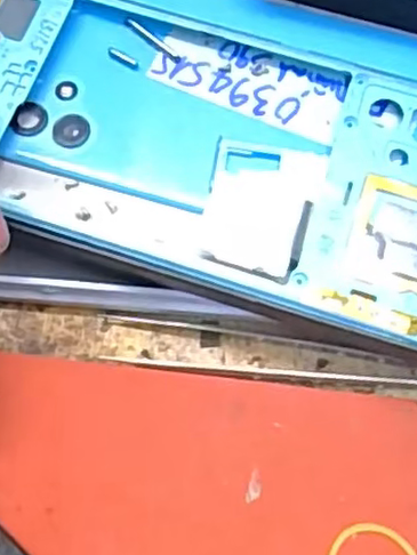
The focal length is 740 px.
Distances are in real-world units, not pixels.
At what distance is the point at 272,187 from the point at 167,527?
0.290 feet

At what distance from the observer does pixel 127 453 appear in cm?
19.6

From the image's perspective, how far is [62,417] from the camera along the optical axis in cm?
19.9

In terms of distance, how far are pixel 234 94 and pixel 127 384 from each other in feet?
0.28

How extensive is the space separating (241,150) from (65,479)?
95 millimetres

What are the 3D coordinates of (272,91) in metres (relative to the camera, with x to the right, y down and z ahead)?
(0.018, -0.053, 0.206)

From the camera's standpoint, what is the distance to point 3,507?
0.19 meters

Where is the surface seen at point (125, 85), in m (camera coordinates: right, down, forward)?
(-0.024, -0.056, 0.208)

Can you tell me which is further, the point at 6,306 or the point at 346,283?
the point at 6,306

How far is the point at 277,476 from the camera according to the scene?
19.3 cm

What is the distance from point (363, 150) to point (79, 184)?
7.8cm

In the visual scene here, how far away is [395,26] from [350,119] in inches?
1.46

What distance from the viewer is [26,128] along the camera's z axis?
20.6cm

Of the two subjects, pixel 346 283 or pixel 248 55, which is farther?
pixel 248 55

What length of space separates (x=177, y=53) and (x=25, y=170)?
55 millimetres

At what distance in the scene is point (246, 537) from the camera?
190mm

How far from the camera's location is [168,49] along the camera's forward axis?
21.0 cm

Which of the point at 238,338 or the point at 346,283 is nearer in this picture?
the point at 346,283

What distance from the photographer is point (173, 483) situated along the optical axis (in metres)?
0.19

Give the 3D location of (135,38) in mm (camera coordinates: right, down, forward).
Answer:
(-22, -71, 212)

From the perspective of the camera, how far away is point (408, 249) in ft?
0.61
